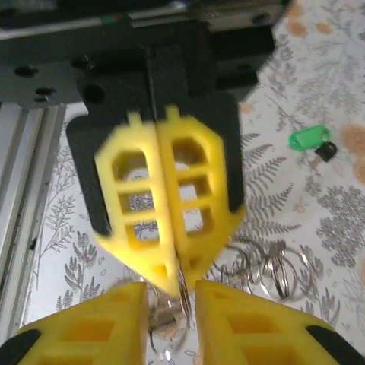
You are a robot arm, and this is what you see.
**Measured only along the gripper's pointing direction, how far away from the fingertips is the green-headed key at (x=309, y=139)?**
23.4 centimeters.

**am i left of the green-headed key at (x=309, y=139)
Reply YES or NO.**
YES.

